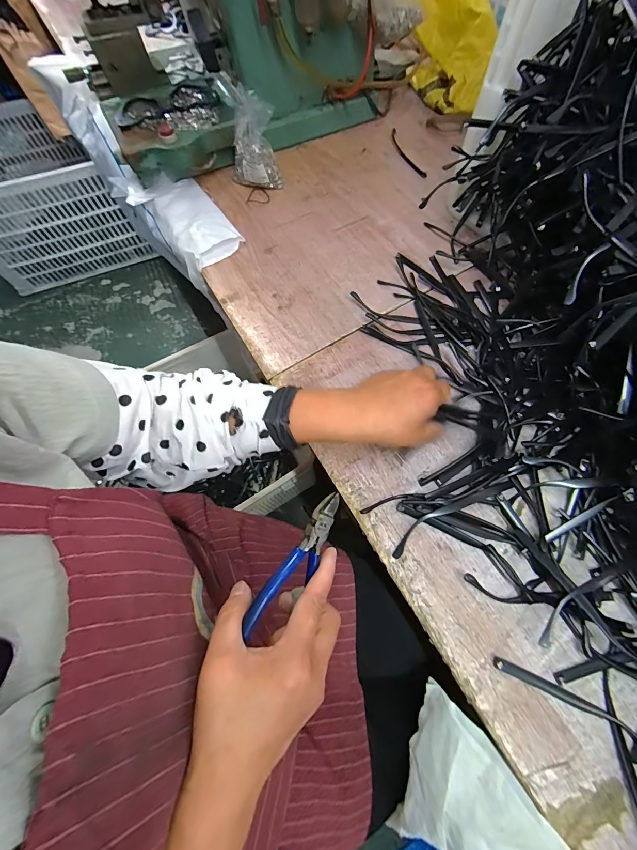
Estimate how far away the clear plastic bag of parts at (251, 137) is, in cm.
52.2
